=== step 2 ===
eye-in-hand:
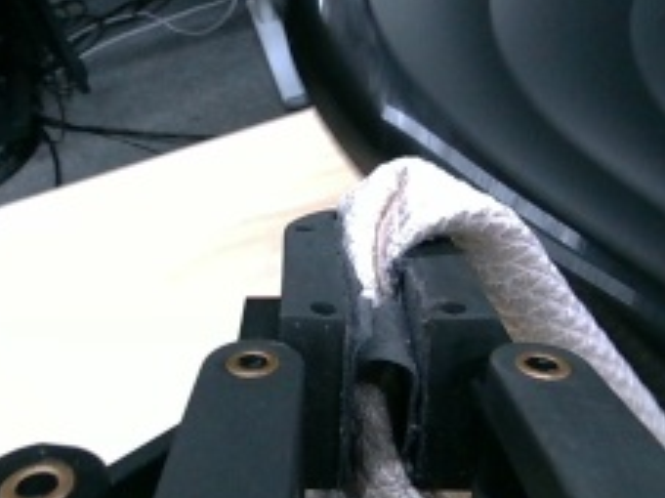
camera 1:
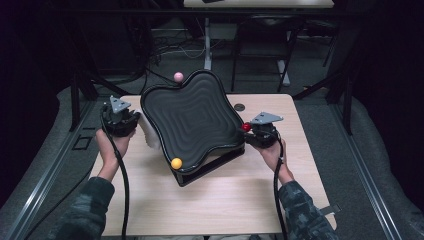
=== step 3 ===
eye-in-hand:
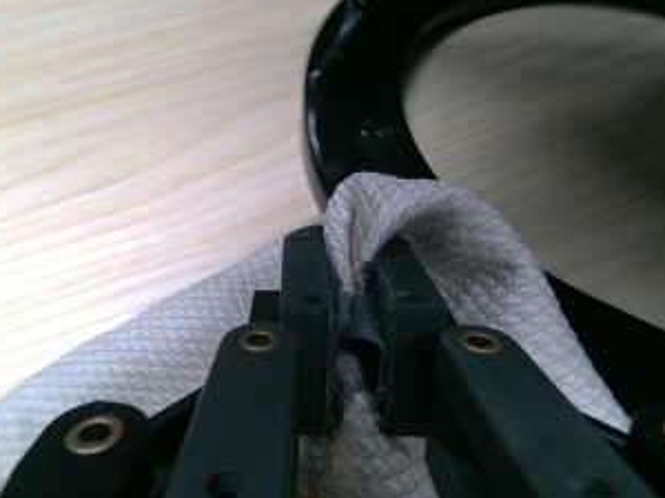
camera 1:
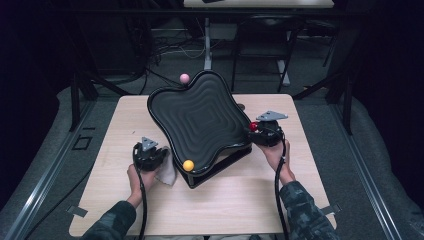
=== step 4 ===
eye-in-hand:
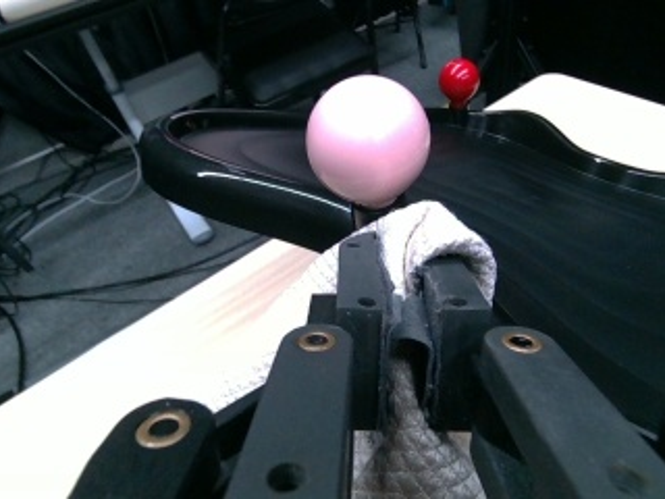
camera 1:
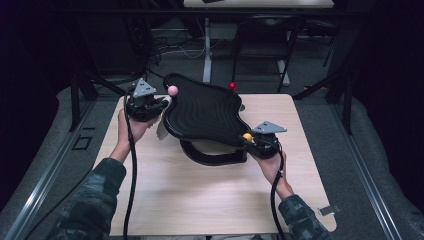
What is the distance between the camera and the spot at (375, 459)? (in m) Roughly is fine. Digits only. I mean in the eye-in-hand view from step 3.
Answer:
0.09
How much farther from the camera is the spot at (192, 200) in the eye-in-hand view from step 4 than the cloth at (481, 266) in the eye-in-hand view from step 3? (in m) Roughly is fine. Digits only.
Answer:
0.06
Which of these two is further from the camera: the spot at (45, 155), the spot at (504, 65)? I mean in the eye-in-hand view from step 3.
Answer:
spot at (504, 65)
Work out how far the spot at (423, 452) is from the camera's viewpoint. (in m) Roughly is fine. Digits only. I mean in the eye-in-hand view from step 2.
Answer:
0.08
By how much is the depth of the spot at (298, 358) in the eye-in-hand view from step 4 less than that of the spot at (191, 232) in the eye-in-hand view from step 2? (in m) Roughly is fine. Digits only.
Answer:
0.32
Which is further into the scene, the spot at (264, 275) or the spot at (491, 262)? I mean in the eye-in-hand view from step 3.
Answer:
spot at (264, 275)
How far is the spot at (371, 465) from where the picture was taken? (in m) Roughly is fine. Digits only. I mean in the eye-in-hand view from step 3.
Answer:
0.09
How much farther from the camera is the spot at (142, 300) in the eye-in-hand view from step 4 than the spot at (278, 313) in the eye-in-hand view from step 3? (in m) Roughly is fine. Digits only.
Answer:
1.24
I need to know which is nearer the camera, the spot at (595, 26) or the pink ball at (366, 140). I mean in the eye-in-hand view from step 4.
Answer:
pink ball at (366, 140)
